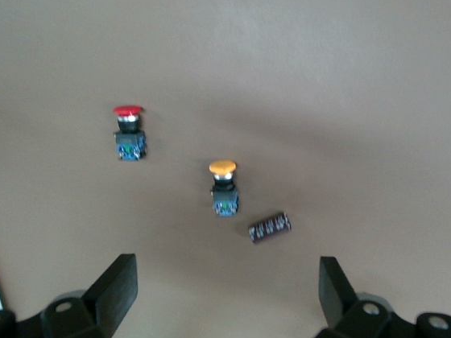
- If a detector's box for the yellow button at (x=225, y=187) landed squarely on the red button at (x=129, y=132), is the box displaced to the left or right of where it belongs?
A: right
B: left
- B
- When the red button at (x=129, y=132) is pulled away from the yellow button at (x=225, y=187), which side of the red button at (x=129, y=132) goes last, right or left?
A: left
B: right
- B
